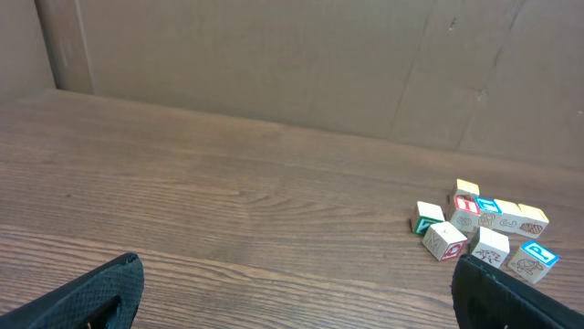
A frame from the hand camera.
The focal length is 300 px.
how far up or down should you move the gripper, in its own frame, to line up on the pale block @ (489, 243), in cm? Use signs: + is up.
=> -15.3
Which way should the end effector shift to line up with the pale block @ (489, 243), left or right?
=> right
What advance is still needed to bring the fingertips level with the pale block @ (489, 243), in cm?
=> 18.9
